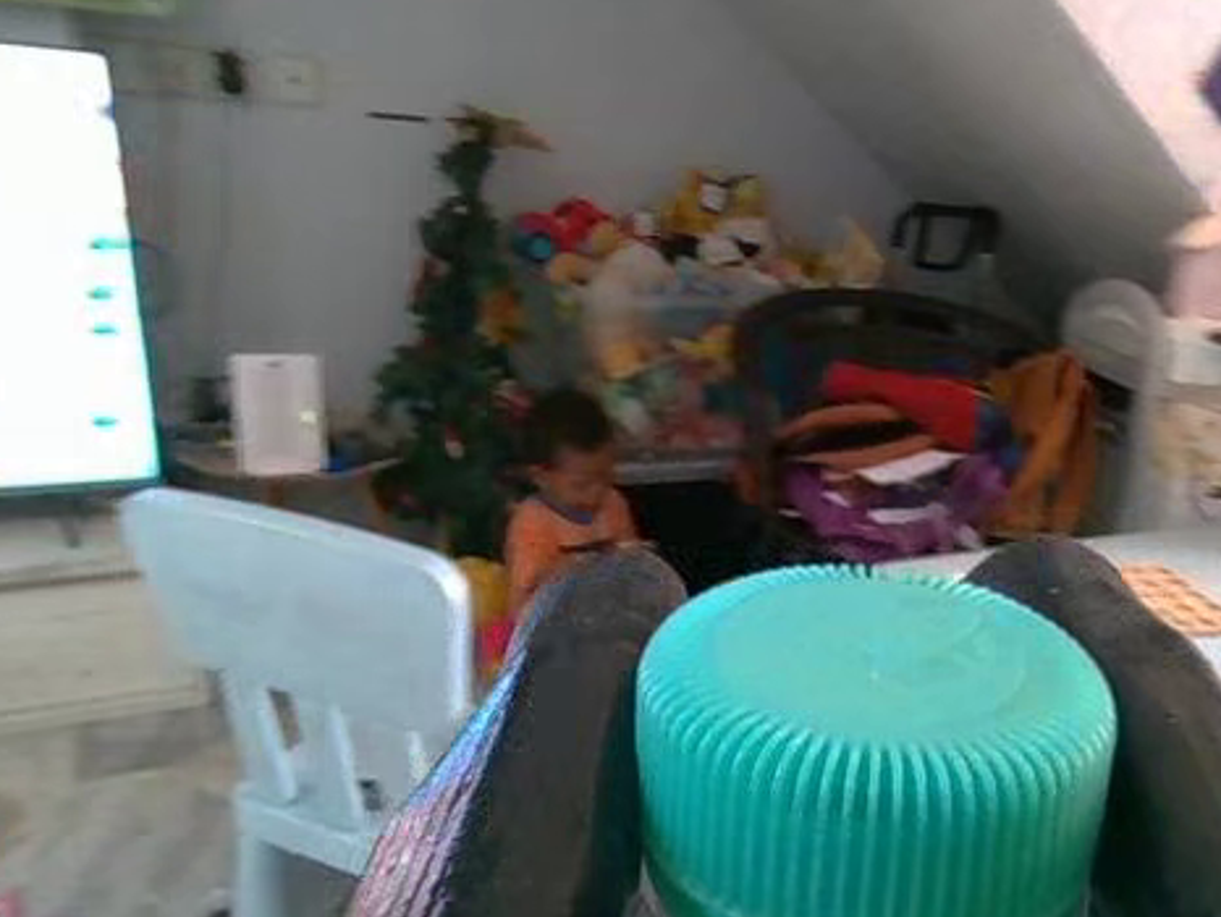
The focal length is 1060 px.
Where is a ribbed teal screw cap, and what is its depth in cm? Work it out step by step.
Position in the image: (876, 753)
Endpoints: (639, 761), (1100, 817)
Span in pixels = sqrt((1100 - 639)^2 + (817 - 761)^2) = 464 px
Real span: about 2.9 cm
Distance = focal length * real span / span in pixels = 1060 * 2.9 / 464 = 6.6 cm
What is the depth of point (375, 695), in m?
0.972
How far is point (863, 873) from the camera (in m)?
0.061
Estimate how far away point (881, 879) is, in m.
0.061
